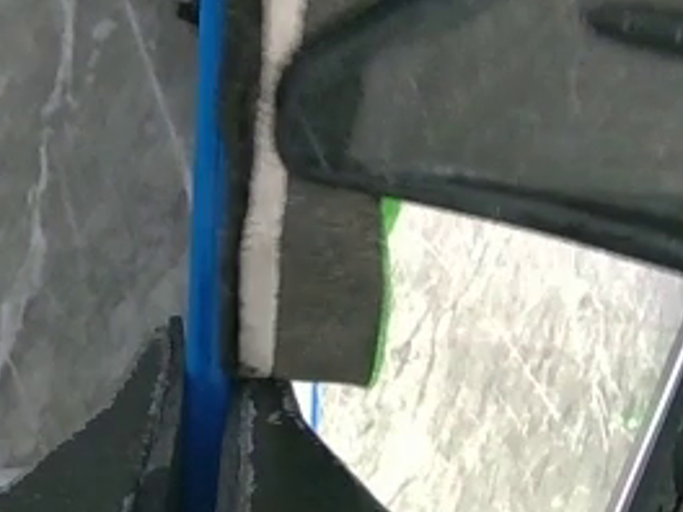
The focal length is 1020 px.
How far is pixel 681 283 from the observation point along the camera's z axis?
0.625m

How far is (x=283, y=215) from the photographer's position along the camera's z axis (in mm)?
115

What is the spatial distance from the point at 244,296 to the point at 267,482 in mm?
35

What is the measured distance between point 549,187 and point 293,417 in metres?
0.037

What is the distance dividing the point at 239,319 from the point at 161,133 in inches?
7.98

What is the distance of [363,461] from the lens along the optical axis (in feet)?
1.314

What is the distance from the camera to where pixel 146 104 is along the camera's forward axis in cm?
31.0

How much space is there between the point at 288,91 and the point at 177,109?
0.219 meters

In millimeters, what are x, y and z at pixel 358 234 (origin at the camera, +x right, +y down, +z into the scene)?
(2, -3, 117)

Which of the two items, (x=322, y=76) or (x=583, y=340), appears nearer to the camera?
(x=322, y=76)

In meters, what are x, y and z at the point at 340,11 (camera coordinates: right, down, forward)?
(0.000, -0.026, 0.106)

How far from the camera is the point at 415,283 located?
0.421 meters

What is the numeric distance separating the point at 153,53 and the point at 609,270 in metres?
0.322

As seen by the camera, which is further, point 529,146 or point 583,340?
point 583,340

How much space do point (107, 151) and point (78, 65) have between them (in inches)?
1.05

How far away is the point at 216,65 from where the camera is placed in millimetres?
114

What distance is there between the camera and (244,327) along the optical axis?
0.400 ft

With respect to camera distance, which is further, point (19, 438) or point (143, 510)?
point (19, 438)

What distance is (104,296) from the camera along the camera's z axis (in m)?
0.302

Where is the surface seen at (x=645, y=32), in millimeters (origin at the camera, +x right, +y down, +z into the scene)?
(31, -23, 105)

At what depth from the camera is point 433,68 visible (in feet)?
0.350

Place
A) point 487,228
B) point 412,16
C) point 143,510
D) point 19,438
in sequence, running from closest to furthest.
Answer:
point 143,510
point 412,16
point 19,438
point 487,228

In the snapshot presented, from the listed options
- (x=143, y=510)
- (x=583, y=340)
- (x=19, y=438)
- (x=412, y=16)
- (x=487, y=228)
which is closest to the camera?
(x=143, y=510)
